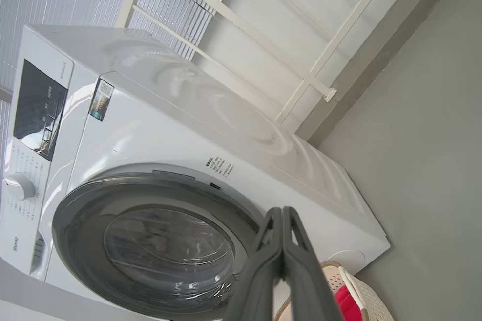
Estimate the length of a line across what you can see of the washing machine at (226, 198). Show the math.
Physical span ≈ 81.7 cm
Edges: (8, 132), (388, 247)
Apparent span = √((388 − 8)² + (247 − 132)²) = 397 px
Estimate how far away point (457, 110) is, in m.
0.605
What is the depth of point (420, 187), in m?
0.592
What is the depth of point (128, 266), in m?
0.577
